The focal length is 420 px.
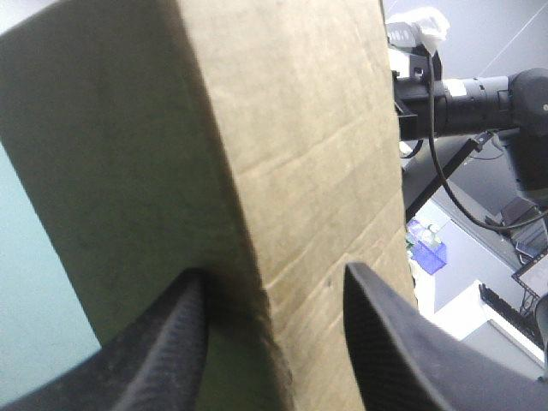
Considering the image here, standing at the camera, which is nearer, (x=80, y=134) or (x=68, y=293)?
(x=80, y=134)

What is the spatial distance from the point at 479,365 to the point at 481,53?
2.437 metres

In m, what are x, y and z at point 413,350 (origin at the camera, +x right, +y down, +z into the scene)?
(0.025, 0.029, 0.074)

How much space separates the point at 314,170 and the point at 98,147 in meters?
0.066

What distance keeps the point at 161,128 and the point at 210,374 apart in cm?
8.0

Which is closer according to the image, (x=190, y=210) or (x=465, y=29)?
(x=190, y=210)

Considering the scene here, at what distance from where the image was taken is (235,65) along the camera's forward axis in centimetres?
10.3

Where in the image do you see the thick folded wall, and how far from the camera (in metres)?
(257,129), 0.111 metres

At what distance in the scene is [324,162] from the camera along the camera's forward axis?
0.475ft

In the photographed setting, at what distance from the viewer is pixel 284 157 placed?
4.81 inches

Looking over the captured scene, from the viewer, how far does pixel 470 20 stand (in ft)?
7.067

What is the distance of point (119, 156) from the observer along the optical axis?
0.376 ft

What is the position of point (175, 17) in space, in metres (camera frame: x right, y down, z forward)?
(-0.020, -0.035, 0.090)

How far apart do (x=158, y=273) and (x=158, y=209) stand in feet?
0.076

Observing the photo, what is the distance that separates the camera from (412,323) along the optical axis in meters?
0.084

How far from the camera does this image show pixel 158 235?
0.119m

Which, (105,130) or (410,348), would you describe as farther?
(105,130)

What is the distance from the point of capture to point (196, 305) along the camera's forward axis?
0.102 m
